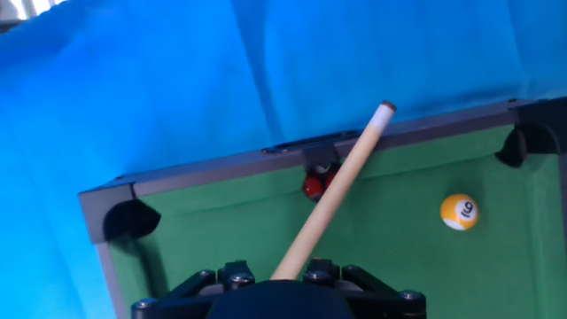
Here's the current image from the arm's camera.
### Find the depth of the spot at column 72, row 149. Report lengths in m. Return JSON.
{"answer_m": 0.349}

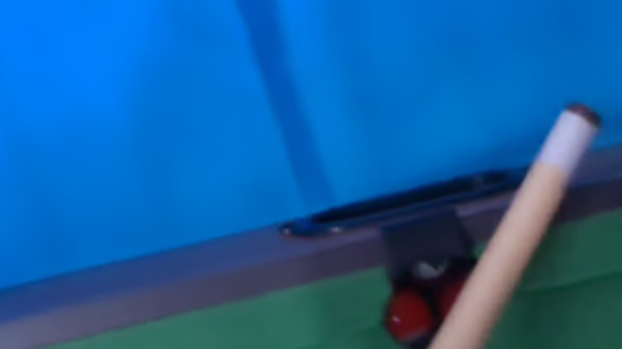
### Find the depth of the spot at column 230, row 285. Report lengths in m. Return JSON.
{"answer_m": 0.283}

